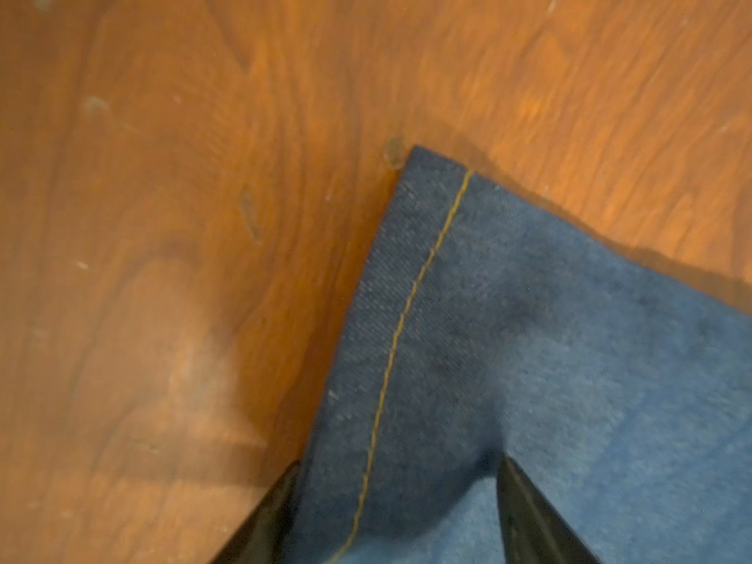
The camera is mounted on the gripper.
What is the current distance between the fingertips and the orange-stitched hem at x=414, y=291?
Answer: 0.053 meters.
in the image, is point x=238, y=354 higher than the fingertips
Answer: Yes.
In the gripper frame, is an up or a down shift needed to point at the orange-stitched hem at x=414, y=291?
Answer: Up.
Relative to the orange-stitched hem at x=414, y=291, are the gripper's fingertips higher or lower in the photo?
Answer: Lower.
